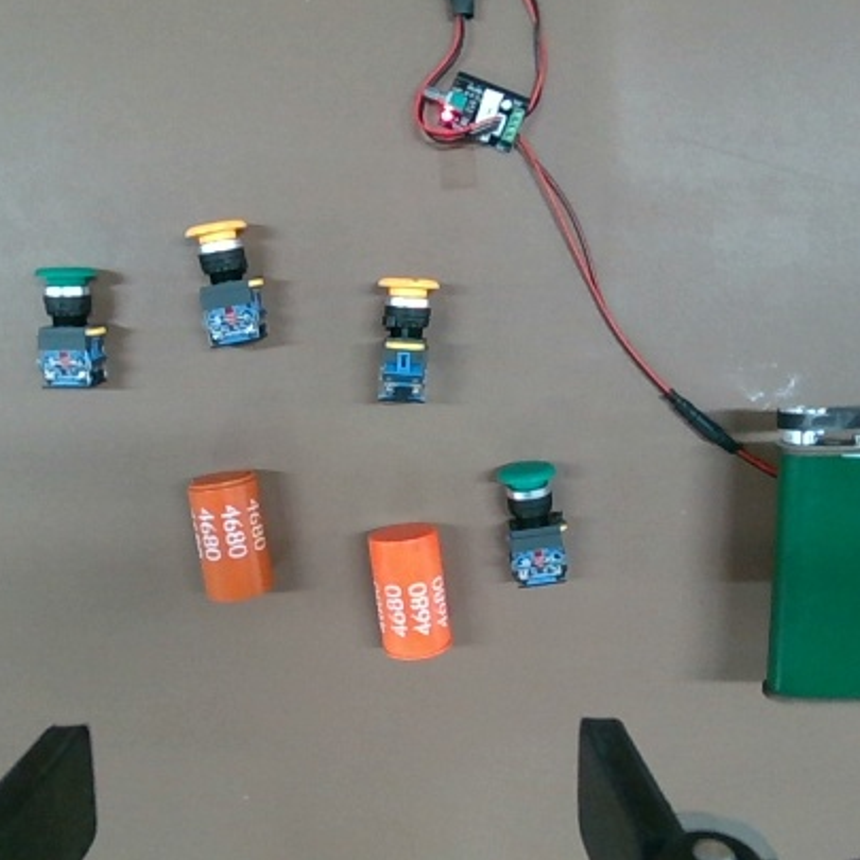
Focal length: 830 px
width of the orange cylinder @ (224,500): 5 cm
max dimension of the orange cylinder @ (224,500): 8 cm
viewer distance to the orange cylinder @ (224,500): 53 cm
